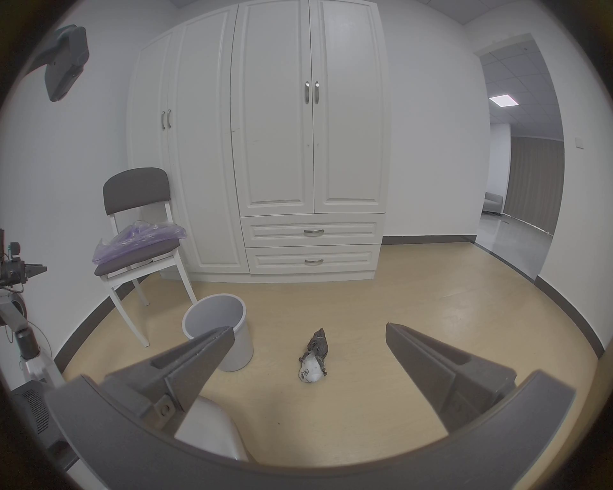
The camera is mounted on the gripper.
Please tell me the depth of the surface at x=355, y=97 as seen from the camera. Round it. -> 61 cm
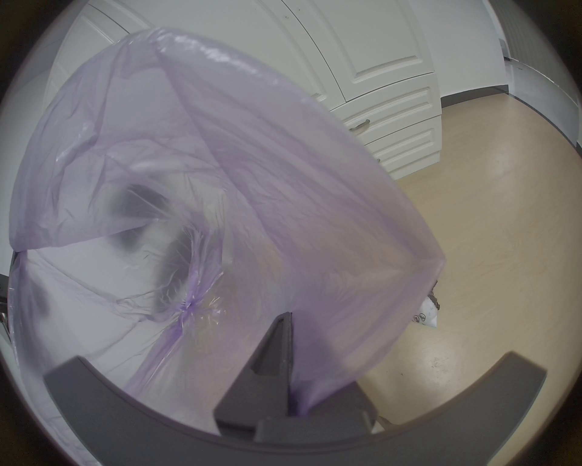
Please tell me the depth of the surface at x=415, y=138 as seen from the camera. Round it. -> 49 cm
